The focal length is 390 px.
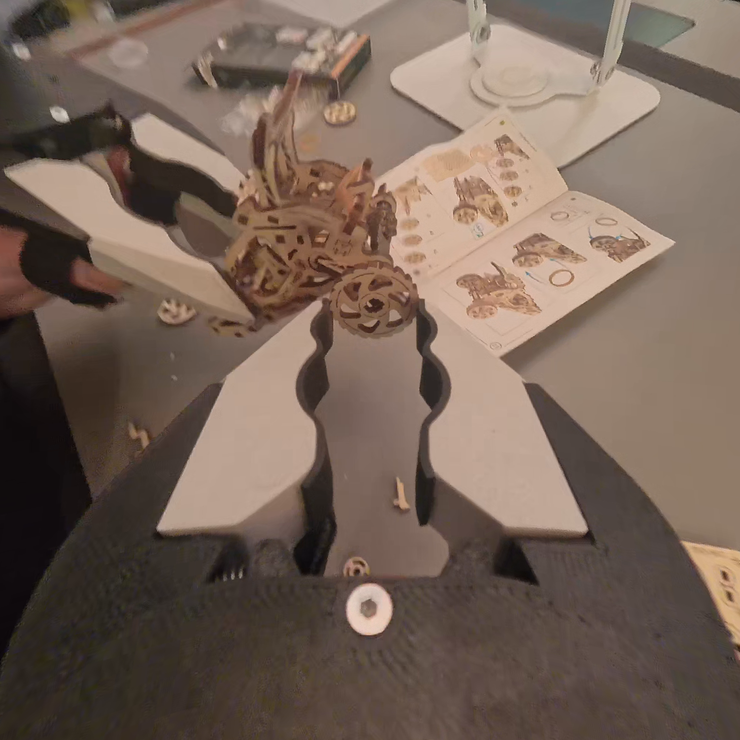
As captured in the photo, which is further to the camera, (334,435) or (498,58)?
(498,58)

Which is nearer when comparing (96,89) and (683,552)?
(683,552)

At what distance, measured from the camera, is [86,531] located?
0.064 metres

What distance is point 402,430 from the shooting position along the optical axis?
23.2 centimetres

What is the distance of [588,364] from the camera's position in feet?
0.773

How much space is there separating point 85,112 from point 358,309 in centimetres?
15.4

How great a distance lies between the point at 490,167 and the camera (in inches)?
11.37

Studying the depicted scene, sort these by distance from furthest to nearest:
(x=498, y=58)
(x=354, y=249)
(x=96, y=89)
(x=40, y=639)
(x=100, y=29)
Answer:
1. (x=100, y=29)
2. (x=498, y=58)
3. (x=96, y=89)
4. (x=354, y=249)
5. (x=40, y=639)

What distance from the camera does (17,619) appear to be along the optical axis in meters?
0.194

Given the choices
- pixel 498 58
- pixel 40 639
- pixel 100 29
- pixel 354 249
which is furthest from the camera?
pixel 100 29

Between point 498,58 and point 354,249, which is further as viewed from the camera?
point 498,58

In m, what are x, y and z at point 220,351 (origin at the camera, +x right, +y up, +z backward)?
(-0.103, 0.014, -0.270)

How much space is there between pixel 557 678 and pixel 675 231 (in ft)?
1.082

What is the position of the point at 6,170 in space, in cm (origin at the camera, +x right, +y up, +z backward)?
(-13.7, 7.5, -14.2)

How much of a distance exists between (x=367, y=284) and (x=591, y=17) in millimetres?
531

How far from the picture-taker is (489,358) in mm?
101

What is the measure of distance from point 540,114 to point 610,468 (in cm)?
38.4

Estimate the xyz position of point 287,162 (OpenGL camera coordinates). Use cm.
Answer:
(-2.9, 7.3, -13.1)

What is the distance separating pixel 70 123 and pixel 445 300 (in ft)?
0.687

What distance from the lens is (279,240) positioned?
144 mm

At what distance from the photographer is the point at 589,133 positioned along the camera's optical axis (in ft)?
1.055

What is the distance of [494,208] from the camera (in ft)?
0.927

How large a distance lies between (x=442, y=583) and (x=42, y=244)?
7.48 inches
